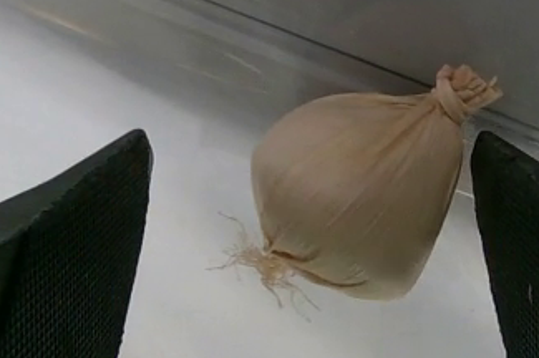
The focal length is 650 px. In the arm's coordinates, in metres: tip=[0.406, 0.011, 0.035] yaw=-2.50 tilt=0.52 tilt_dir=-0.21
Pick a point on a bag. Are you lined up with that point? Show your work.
Bag: at (354, 171)
Where the gripper would land: (305, 175)
Error right in the image ≈ 0.015 m
Error up in the image ≈ 0.014 m
Image right, in the arm's axes = (cos(yaw), sin(yaw)) = (cos(-2.50), sin(-2.50)) = (-0.801, -0.598)
Image up, in the arm's axes = (-sin(yaw), cos(yaw)) = (0.598, -0.801)
Move = error right · image right + error up · image up = 0.015 · (-0.801, -0.598) + 0.014 · (0.598, -0.801) = (-0.004, -0.020) m
Goal = tip + move = (0.406, 0.011) + (-0.004, -0.020) = (0.402, -0.009) m
Length of the move = √((-0.004)² + (-0.020)²) = 0.02040 m
Lined up (within 0.02 m)? 0.02040 ≥ 0.02, so no
